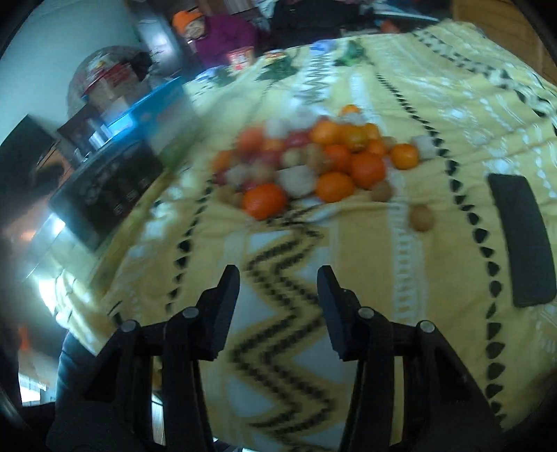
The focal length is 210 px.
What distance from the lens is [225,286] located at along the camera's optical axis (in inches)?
3.59

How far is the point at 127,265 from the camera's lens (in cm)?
23.0

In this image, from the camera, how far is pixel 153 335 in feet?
0.199

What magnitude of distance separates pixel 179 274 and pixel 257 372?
13.2 centimetres

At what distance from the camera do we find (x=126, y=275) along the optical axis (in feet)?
0.719

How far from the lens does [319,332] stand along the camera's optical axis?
0.128 m

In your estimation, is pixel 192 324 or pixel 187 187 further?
pixel 187 187

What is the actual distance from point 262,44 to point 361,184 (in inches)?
56.27

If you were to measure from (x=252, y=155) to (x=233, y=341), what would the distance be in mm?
232

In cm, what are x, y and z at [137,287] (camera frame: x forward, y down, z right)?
(20.6, 7.8, -16.1)

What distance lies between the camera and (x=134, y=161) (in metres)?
0.261

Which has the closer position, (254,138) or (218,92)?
(254,138)

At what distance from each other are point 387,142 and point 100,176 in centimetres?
37.9

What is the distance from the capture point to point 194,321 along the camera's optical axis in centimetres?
6.7

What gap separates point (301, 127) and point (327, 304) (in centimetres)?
21.4

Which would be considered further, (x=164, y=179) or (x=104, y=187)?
(x=164, y=179)

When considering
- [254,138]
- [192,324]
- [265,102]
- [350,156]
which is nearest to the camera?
[192,324]

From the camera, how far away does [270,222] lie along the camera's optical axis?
0.216 metres

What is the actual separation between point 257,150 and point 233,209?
0.092 meters

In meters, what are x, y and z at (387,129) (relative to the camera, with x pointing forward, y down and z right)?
(0.250, -0.129, 0.158)

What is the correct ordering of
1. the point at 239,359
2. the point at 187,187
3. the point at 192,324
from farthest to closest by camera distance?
1. the point at 187,187
2. the point at 239,359
3. the point at 192,324

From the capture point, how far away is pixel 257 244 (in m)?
0.178

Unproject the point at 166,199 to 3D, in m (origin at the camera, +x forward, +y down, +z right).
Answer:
(0.302, -0.033, -0.167)
